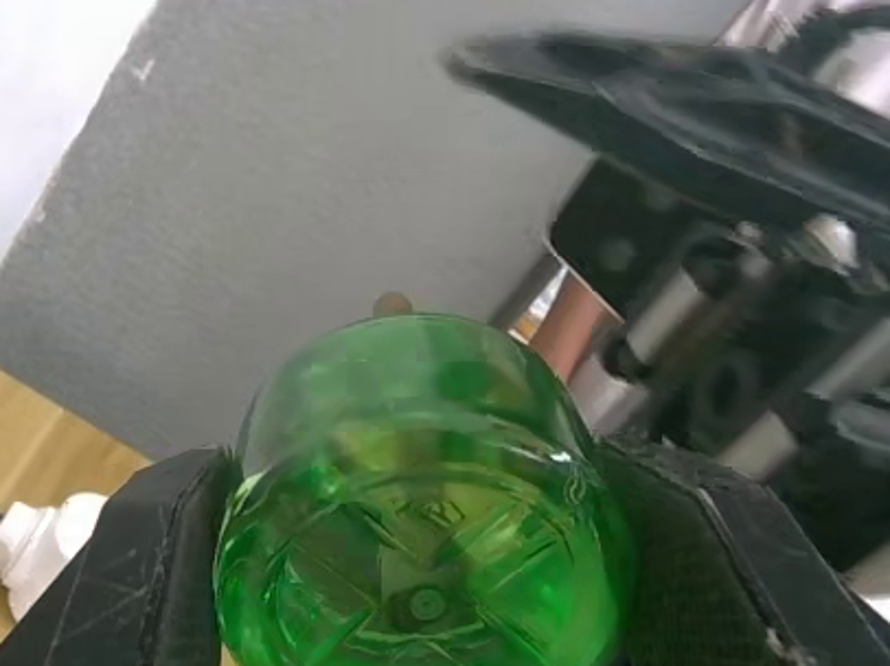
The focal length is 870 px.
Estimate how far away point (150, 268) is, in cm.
65.1
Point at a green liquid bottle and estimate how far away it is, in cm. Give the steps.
Pixel: (426, 561)
Edges: (222, 532), (625, 532)
Span in pixels = 625 - 222 = 403 px
Actual span ≈ 4.0 cm
Distance = focal length * actual span / span in pixels = 870 * 4.0 / 403 = 8.6 cm
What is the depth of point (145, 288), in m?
0.658
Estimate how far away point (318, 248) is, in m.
0.664
